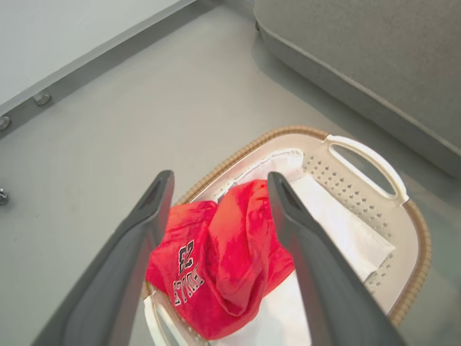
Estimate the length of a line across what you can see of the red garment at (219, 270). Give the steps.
Real size ≈ 13.5 cm
Edges: (197, 202), (239, 329)
Size in pixels = sqrt((239 - 197)^2 + (329 - 202)^2) = 134 px
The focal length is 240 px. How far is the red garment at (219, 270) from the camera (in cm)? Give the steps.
Depth = focal length * real size / size in pixels = 240 * 13.5 / 134 = 24.2 cm
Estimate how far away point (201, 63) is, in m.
0.550
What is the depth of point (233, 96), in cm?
50.6
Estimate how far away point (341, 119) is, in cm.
45.9
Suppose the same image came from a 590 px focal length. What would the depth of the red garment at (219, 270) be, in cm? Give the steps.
Depth = focal length * real size / size in pixels = 590 * 13.5 / 134 = 59.4 cm
